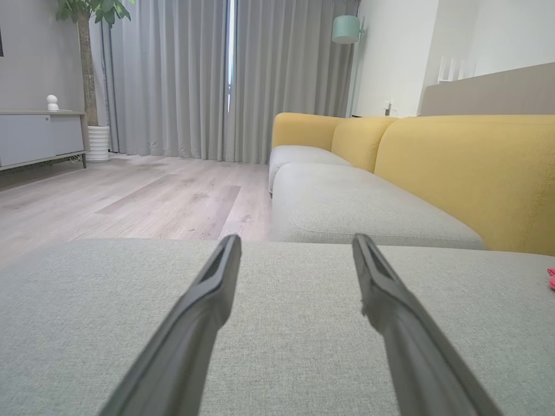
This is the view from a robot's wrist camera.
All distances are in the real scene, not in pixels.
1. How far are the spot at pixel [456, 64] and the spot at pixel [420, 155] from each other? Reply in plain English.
Straight-line distance, the spot at pixel [456, 64] to the spot at pixel [420, 155]: 3.3 ft.
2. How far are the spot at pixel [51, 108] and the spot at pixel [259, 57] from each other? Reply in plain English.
Straight-line distance, the spot at pixel [51, 108] to the spot at pixel [259, 57]: 7.1 ft.
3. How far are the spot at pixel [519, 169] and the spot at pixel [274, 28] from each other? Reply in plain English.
Straight-line distance, the spot at pixel [519, 169] to the spot at pixel [274, 28]: 11.2 ft.
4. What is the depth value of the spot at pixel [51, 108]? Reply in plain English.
The spot at pixel [51, 108] appears at a camera distance of 8.2 ft.
